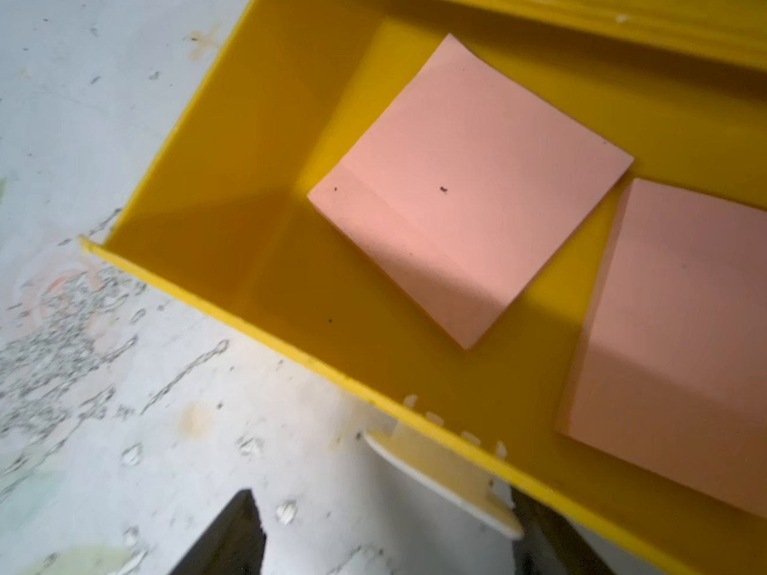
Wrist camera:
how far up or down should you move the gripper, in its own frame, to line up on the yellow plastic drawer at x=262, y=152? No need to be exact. up by 6 cm
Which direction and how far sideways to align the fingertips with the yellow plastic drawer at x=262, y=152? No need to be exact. left by 4 cm
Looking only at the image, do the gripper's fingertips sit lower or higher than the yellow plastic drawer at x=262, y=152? lower
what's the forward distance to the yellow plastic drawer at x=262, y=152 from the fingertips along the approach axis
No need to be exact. roughly 8 cm
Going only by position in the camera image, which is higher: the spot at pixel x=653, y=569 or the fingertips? the fingertips
